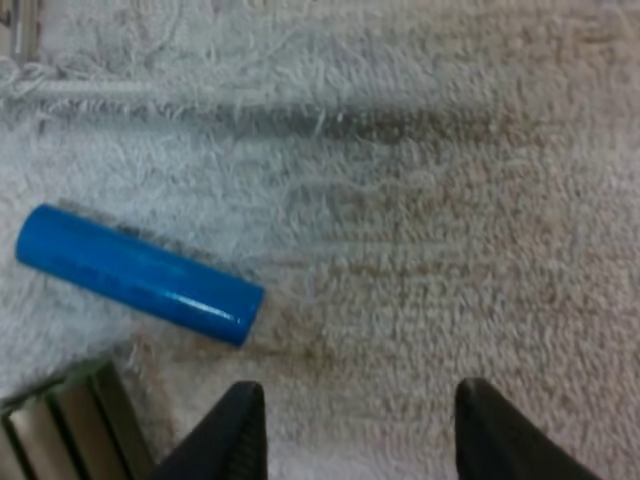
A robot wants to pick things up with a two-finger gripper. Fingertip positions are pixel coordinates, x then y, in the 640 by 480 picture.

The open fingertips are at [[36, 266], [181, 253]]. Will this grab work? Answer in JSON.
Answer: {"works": false, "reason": "finger_hits_object"}

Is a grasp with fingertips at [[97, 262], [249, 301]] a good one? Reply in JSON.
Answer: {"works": false, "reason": "too_narrow"}

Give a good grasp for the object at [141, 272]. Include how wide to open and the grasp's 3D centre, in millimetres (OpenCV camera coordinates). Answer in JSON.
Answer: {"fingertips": [[124, 340], [174, 206]], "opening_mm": 41, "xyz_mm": [-50, 7, 173]}

